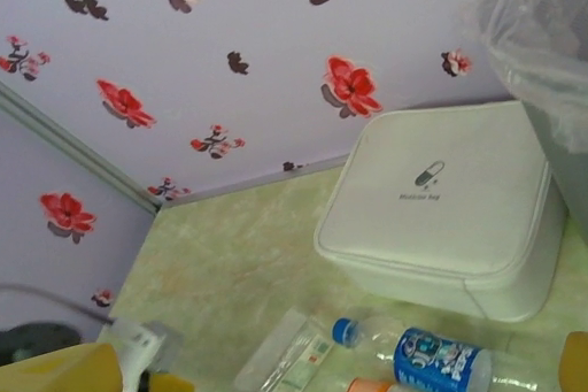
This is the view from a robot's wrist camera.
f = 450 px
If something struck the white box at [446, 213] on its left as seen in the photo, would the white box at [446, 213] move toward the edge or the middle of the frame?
the edge
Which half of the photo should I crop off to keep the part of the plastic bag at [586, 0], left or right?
left
